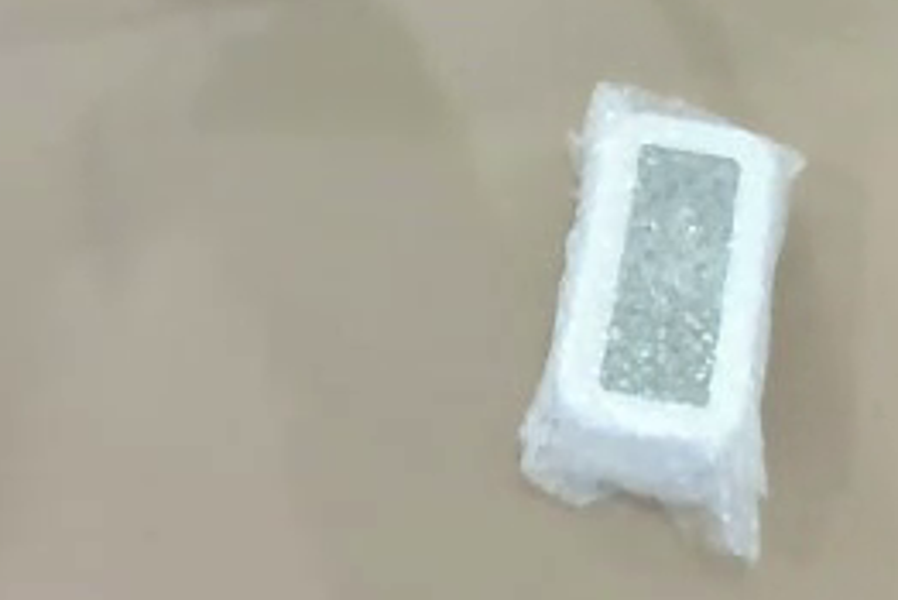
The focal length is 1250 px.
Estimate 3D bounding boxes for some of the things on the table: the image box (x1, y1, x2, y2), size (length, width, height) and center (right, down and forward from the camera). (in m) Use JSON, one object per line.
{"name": "white bubble-wrapped package", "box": [521, 86, 802, 559], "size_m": [0.176, 0.087, 0.057], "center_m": [0.084, 0.008, 0.487]}

